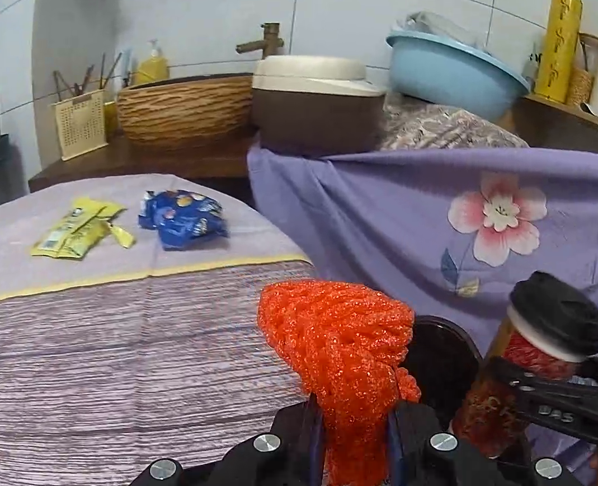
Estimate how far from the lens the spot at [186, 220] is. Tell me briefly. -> Looks like 13.3 inches.
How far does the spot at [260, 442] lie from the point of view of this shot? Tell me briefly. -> Depth: 2.9 inches.
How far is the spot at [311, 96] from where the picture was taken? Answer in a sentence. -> It's roughly 20.9 inches from the lens.
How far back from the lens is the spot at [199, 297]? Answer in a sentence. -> That's 11.2 inches.
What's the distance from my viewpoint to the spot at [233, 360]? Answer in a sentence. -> The camera is 8.9 inches from the spot at [233, 360].
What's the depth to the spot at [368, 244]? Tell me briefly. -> Estimated at 23.5 inches.
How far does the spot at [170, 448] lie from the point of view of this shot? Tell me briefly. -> Maybe 6.5 inches.
